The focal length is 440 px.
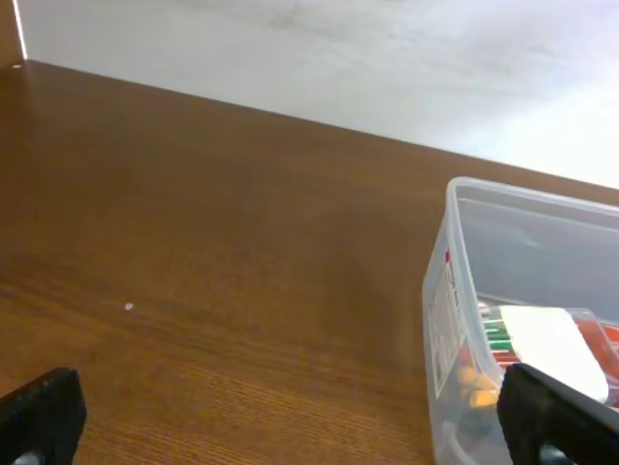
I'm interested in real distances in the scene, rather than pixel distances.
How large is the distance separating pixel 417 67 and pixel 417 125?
77 millimetres

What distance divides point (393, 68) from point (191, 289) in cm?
40.0

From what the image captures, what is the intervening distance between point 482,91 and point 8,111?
1.949 feet

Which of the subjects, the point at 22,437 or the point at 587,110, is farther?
the point at 587,110

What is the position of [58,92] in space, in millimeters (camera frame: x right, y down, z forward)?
(-347, -193, 594)

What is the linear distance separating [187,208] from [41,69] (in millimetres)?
435

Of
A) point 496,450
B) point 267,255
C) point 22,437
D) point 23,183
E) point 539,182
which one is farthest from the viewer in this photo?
point 539,182

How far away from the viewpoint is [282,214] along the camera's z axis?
1.425 feet

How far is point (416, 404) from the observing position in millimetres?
284

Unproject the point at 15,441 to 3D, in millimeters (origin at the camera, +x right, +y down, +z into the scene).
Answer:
(-49, 35, 70)

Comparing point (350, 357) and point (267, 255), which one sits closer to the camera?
point (350, 357)

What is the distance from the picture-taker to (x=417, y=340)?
1.075ft

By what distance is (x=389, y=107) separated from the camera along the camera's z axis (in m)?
0.600

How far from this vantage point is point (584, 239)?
0.328 m

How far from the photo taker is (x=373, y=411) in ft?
0.904

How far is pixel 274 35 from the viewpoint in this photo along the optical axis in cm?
58.3

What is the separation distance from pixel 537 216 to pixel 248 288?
0.726ft

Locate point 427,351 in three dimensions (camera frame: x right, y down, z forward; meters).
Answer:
(0.083, 0.084, 0.312)

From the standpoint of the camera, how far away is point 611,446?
0.066 meters

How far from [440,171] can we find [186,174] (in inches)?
12.29

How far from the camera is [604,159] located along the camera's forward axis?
573 mm

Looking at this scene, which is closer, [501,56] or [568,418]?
[568,418]

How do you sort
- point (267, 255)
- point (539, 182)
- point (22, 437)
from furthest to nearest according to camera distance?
point (539, 182) → point (267, 255) → point (22, 437)
